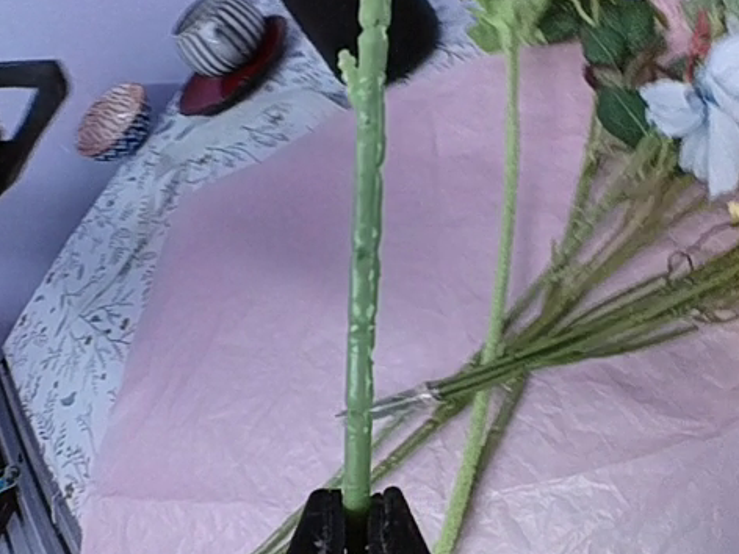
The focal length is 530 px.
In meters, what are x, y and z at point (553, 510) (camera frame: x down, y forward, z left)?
(0.093, 0.189, -0.073)

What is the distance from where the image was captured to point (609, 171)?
24.3 cm

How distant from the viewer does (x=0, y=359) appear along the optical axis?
540mm

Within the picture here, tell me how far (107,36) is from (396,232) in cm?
55.5

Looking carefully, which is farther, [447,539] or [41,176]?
[41,176]

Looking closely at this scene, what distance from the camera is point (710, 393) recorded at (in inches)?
6.95

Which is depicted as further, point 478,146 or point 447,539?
point 478,146

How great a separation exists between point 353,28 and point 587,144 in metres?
0.194

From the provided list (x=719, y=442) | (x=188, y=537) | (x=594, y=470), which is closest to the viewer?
(x=719, y=442)

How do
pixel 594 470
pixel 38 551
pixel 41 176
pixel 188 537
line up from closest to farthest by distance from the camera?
1. pixel 594 470
2. pixel 188 537
3. pixel 38 551
4. pixel 41 176

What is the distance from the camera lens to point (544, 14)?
300mm

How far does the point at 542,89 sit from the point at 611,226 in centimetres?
11.9

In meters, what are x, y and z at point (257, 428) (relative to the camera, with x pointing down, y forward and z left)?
(0.086, 0.290, 0.063)

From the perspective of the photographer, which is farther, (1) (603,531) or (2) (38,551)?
(2) (38,551)

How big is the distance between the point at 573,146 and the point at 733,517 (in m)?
0.203

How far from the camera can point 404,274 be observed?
0.291m

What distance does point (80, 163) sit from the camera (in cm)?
63.1

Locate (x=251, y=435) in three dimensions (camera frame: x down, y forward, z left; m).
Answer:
(0.091, 0.290, 0.066)

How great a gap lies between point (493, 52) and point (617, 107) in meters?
0.134

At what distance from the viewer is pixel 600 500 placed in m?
0.181

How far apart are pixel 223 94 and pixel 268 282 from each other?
28.8cm

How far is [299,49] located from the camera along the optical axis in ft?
1.682

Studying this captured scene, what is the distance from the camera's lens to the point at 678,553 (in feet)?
0.508
